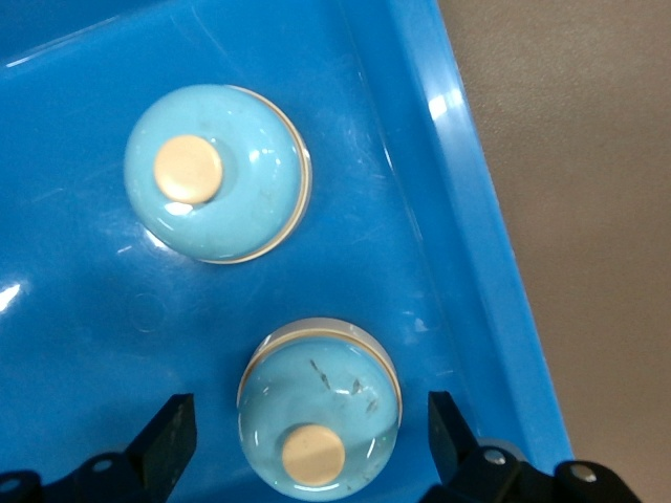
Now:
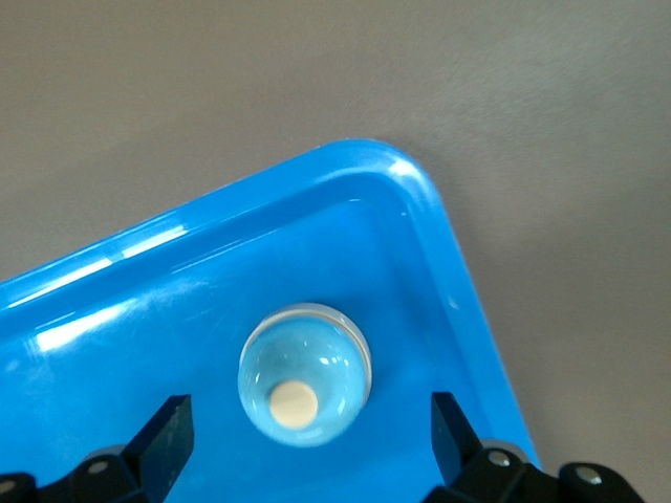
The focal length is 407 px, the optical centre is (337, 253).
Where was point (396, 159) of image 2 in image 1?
out of view
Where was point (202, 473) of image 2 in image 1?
[92, 328]
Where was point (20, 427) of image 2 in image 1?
out of view
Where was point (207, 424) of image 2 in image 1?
[98, 262]
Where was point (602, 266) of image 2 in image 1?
[609, 65]
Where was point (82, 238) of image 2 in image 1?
out of view
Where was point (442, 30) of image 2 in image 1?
out of view
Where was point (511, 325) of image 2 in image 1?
[492, 138]
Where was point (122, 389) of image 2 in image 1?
out of view
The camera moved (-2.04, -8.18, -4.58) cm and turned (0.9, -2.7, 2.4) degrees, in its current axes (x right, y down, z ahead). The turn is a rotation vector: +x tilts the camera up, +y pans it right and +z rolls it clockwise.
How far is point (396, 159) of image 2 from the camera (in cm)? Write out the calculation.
Match in image 1: out of view, so can't triangulate
Depth ≈ 16.5 cm
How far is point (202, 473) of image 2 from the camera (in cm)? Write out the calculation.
Match in image 1: (92, 328)
Lens distortion: small
With the camera's turn undone = (92, 328) rotated by (-0.9, 2.7, -2.4) degrees = (120, 342)
Parallax in y = 342 - 473 = -131 px
Pixels from centre = 342 - 253 = 89 px
Depth = (focal length · move down - pixels from centre · move ahead) / parallax = (407 · (-8.18) - 89 · (-4.58)) / (-131) = (-3329.26 - (-407.62)) / (-131) = -2921.64 / (-131) = 22.3 cm
